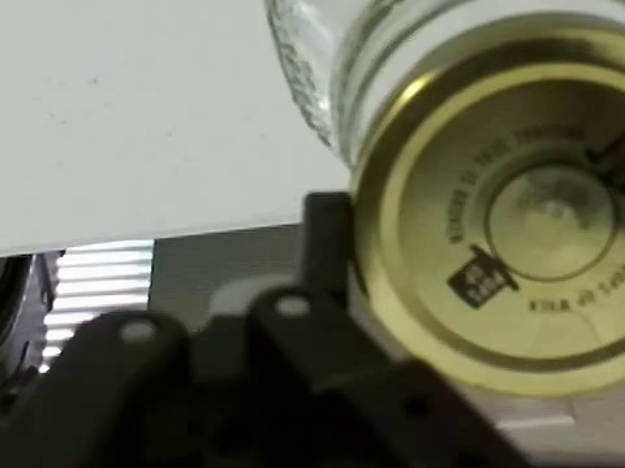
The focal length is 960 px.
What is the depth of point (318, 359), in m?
0.11
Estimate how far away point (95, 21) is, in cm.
33.5
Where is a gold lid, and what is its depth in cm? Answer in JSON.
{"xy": [551, 181], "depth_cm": 15.6}
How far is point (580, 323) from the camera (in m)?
0.16
